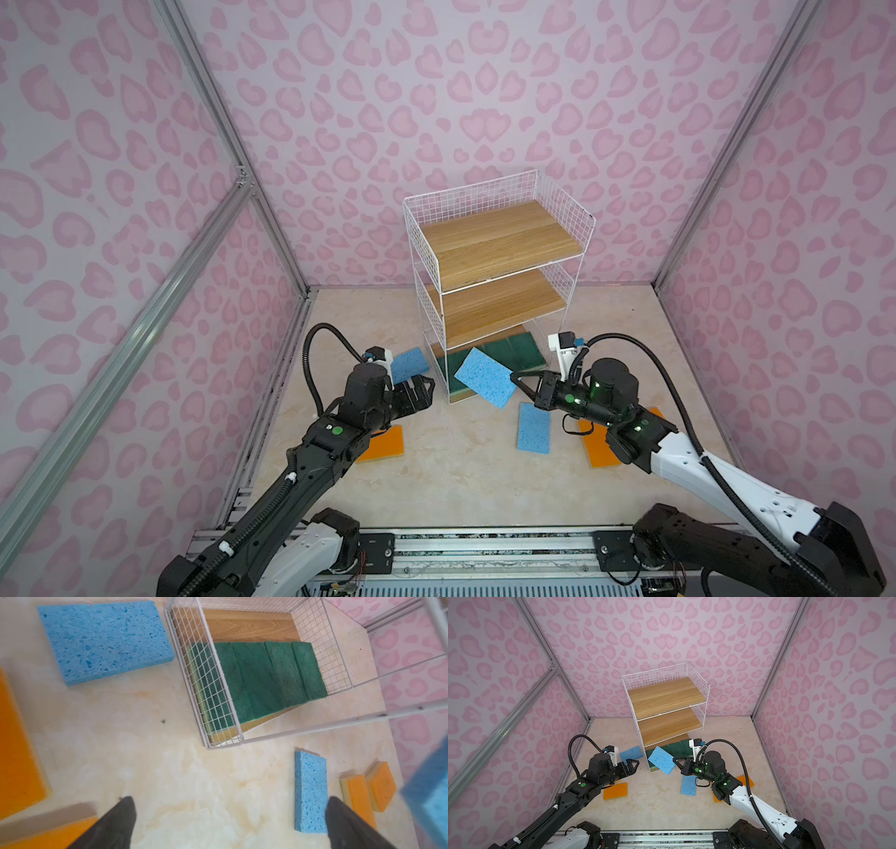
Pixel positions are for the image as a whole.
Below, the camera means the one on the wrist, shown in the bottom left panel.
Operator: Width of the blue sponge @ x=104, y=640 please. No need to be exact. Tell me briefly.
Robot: Somewhere near 3 inches.
